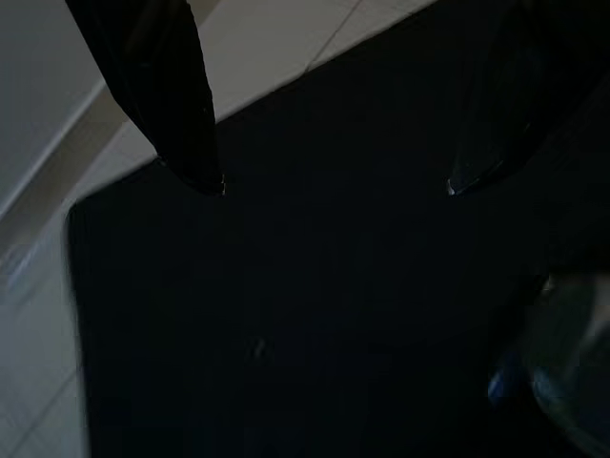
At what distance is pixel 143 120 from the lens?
74 mm

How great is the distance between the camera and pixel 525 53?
0.07 metres

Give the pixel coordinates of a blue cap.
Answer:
(500,384)

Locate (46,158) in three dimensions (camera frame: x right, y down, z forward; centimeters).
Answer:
(-63.3, -20.2, 90.8)

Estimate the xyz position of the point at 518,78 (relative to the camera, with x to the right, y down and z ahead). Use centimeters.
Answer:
(4.2, -3.2, 7.2)

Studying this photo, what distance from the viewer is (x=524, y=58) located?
0.07 m

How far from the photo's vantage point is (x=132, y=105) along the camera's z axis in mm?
71

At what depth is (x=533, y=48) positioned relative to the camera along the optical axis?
0.07 meters

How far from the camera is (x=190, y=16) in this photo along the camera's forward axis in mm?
74

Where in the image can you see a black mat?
[285, 314]

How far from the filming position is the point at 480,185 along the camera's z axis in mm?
96

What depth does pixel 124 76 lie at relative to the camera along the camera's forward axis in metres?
0.07
